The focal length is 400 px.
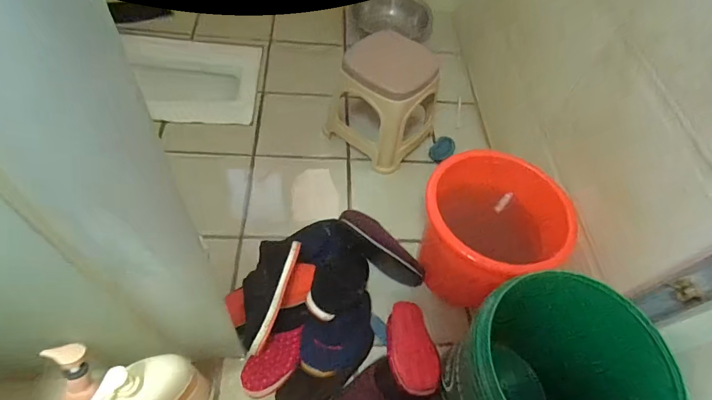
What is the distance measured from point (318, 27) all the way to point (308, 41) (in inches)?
3.22

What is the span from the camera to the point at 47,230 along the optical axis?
370 mm

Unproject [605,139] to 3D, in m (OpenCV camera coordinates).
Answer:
(0.514, -0.125, 0.827)

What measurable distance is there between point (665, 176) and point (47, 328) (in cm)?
139.6

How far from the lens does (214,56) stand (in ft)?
4.840

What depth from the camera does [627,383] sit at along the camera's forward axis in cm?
65.7

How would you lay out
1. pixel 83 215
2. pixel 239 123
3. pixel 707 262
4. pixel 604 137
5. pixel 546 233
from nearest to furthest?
pixel 83 215
pixel 707 262
pixel 604 137
pixel 546 233
pixel 239 123

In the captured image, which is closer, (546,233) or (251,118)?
(546,233)

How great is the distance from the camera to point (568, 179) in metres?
0.935

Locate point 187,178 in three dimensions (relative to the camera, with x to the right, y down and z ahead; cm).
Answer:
(-48.2, -6.0, 114.7)

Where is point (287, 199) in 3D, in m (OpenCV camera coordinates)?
(-0.272, -0.001, 1.592)

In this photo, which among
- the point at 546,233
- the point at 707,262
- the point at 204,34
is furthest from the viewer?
the point at 204,34

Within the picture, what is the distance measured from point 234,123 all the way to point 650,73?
1103 millimetres

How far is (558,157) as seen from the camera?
0.980 metres

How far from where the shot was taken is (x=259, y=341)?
0.785 m

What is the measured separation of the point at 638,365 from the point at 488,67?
37.77 inches

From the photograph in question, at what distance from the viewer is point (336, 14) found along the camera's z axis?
168.8 centimetres

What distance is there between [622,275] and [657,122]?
0.305m

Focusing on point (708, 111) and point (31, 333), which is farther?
point (31, 333)

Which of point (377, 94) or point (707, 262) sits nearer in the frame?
point (707, 262)

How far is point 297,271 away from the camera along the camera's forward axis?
0.938 meters

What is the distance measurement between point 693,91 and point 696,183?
5.89 inches

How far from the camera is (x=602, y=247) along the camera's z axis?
84.0 centimetres
